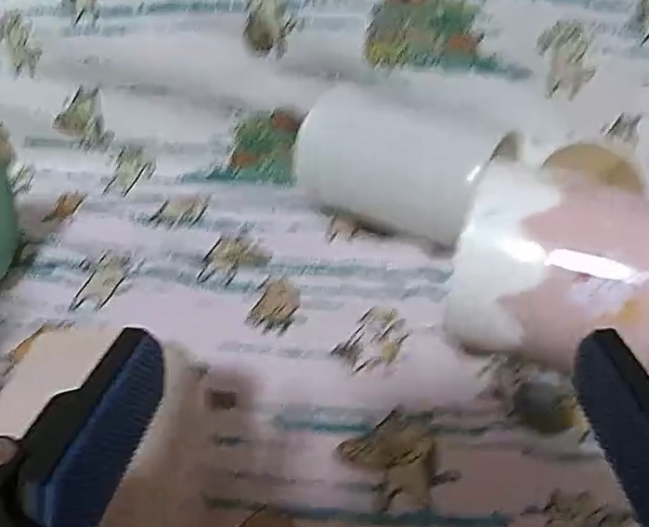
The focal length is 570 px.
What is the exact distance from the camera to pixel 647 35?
12.61 inches

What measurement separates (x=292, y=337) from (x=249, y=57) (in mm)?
193

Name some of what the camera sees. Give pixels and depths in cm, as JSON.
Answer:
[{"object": "pink-and-white cup", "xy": [566, 270], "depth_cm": 19.8}]

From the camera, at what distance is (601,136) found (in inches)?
14.27

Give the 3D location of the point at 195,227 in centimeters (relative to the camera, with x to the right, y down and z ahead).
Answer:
(-8.2, -2.1, 35.6)

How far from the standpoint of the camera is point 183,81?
371 mm

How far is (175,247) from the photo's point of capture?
338 mm

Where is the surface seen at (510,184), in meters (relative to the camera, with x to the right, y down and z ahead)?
(0.074, -0.031, 0.217)

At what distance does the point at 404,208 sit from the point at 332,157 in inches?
1.95

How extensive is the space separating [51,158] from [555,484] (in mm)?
413

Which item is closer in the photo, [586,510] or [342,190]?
[586,510]

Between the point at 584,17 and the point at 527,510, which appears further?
the point at 584,17

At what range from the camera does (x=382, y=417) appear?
22.8 cm

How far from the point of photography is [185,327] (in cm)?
28.0

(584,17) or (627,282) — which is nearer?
(627,282)

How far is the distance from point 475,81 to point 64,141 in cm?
31.0

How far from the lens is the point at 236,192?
0.389 metres

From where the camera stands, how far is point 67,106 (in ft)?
1.276
